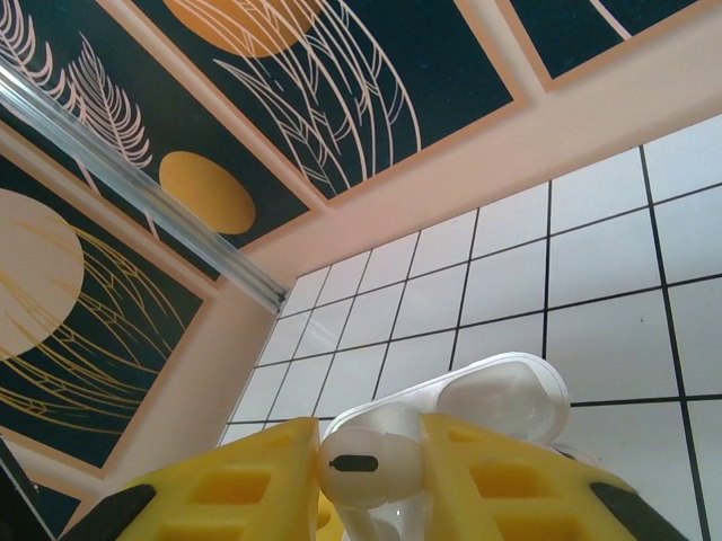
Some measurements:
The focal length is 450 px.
- Quick check: how far is the spot at pixel 310,319 from the spot at pixel 561,392?
(1) 652 mm
(2) 301 mm
- 1
- is the spot at pixel 310,319 behind the spot at pixel 375,427 depth-wise
(1) Yes
(2) No
- 1
- Is it the spot at pixel 159,454 or the spot at pixel 225,287 that's farther from the camera?
(1) the spot at pixel 225,287
(2) the spot at pixel 159,454
- 1
- Could you estimate how far the spot at pixel 561,392 is from the camera?
(1) 468 mm
(2) 97 mm
(3) 1028 mm
(4) 213 mm
- 2
